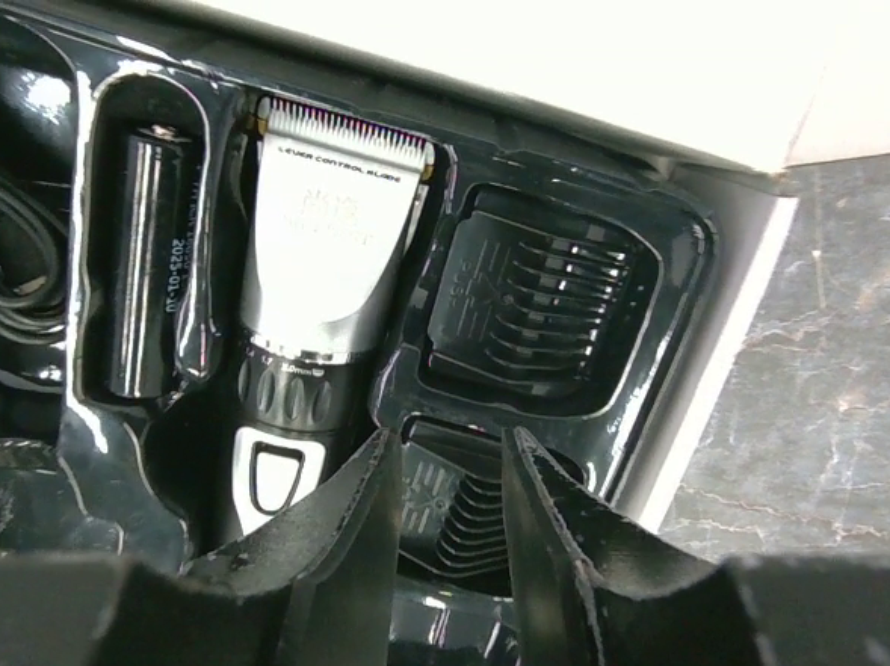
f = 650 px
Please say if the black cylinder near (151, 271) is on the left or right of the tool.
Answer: left
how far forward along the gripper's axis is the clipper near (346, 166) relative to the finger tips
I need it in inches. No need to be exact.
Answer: 2 inches
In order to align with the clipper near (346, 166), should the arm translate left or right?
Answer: left
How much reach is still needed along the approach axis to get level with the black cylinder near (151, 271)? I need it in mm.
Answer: 33 millimeters
